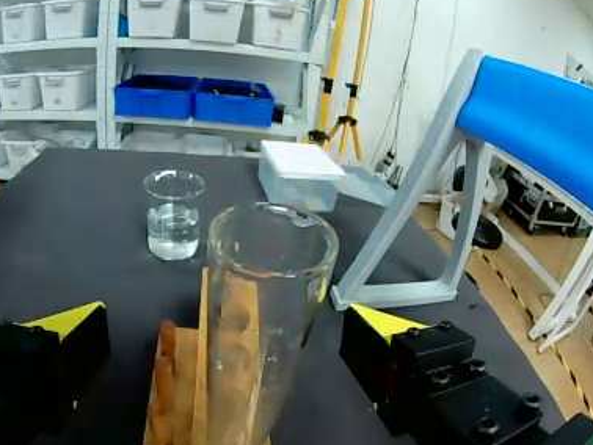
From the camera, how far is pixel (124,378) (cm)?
21.0 cm
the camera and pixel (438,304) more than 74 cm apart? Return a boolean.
false
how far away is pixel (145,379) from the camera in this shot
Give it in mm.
216 mm
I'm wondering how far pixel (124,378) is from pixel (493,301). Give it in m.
1.981 m
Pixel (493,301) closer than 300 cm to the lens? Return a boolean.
true
